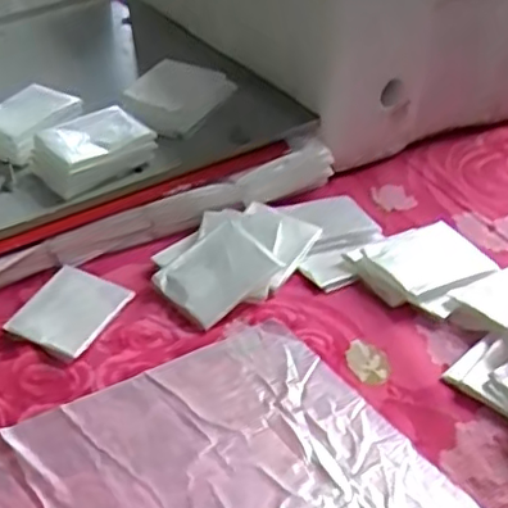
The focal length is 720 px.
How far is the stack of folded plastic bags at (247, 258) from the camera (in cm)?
57.6
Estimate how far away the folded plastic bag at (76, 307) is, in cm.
54.6
